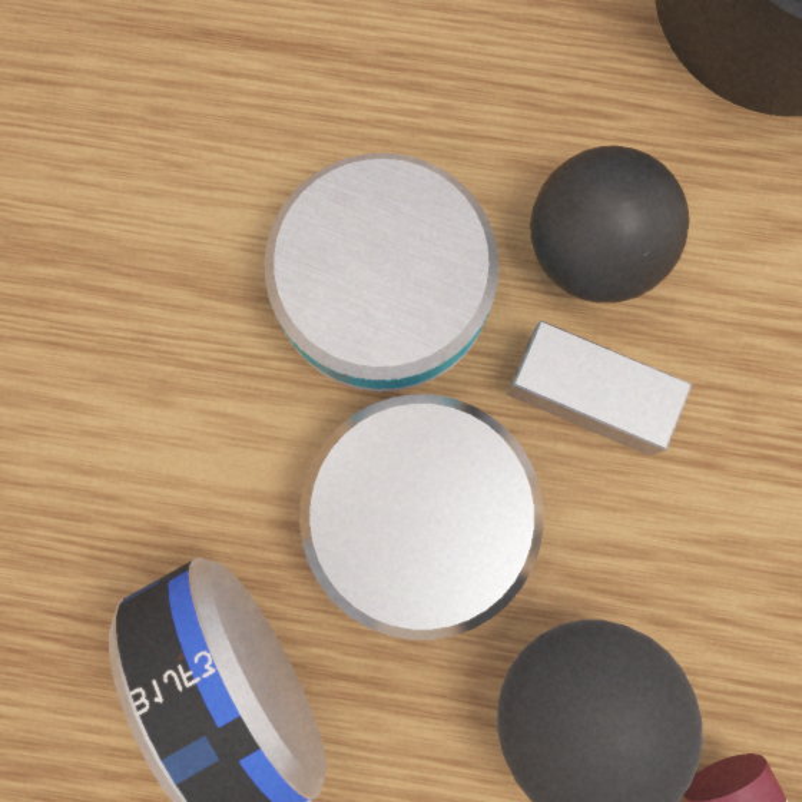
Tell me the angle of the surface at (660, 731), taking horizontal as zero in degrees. 23
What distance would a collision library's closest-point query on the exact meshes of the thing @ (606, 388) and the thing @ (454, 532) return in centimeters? 1.5
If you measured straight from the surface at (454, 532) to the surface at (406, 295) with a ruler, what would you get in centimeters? 8.5
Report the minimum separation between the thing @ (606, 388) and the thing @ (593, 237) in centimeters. 1.3
